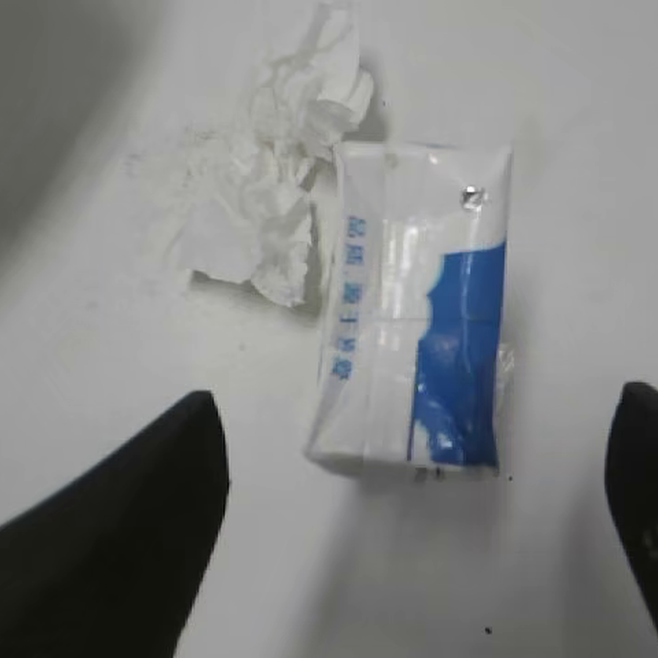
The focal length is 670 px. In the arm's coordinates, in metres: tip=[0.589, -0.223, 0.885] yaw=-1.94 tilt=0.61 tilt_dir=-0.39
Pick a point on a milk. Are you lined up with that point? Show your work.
Milk: pixel (411, 329)
Going straight down, the gripper lands at: (422, 445)
Gap right in the picture ≈ -0.003 m
Gap up in the picture ≈ 0.020 m
Picture right, in the arm's axes = (cos(yaw), sin(yaw)) = (cos(-1.94), sin(-1.94)) = (-0.361, -0.933)
Picture up, in the arm's axes = (-sin(yaw), cos(yaw)) = (0.933, -0.361)
Move = gap right · picture right + gap up · picture up = -0.003 · (-0.361, -0.933) + 0.020 · (0.933, -0.361) = (0.020, -0.004) m
Goal = tip + move = (0.589, -0.223) + (0.020, -0.004) = (0.609, -0.227) m
Length of the move = √(0.020² + (-0.004)²) = 0.02040 m
Lined up (within 0.02 m)? 0.02040 ≥ 0.02, so no
